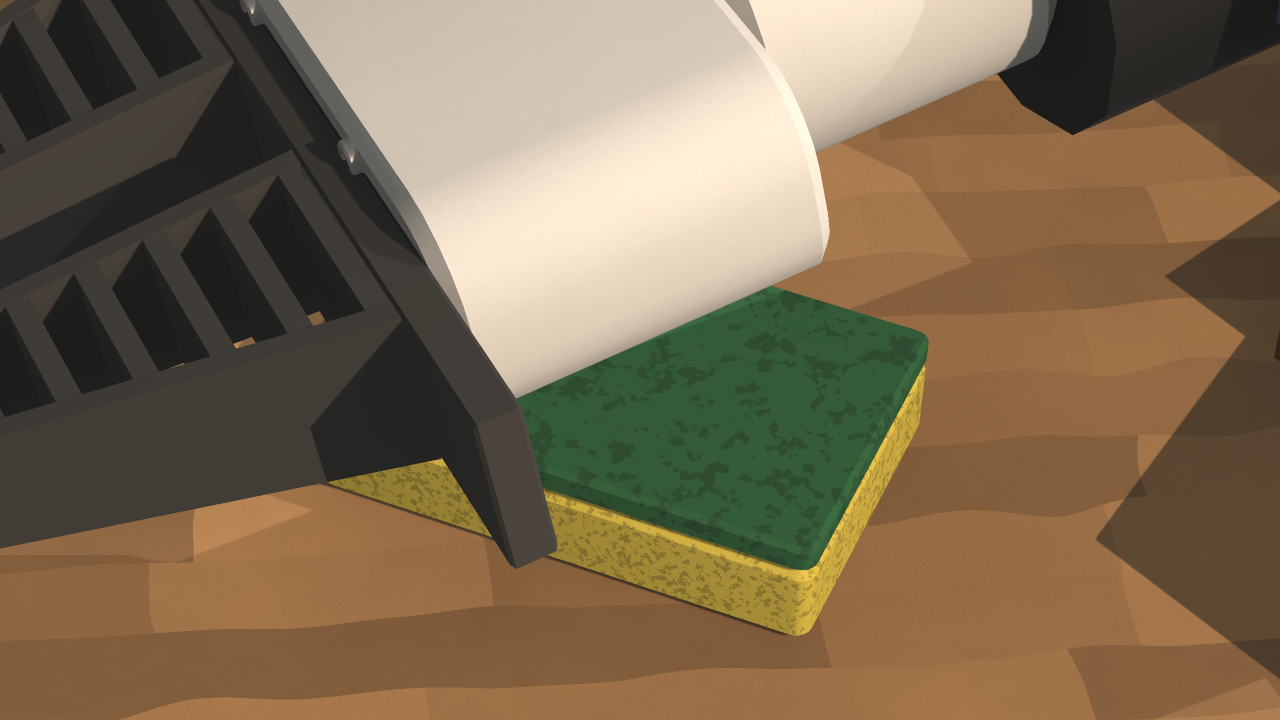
**At what distance from the camera does the spot at [60, 338] appear (cm)?**
The range from the camera to the spot at [60, 338] is 49.1 centimetres.

**How far back from the lens is the spot at [562, 493] (cm)?**
From the viewpoint of this photo, the spot at [562, 493] is 75.5 centimetres away.

**How far back from the lens is the spot at [519, 417] (cm)?**
The scene depth at the spot at [519, 417] is 45.4 centimetres.

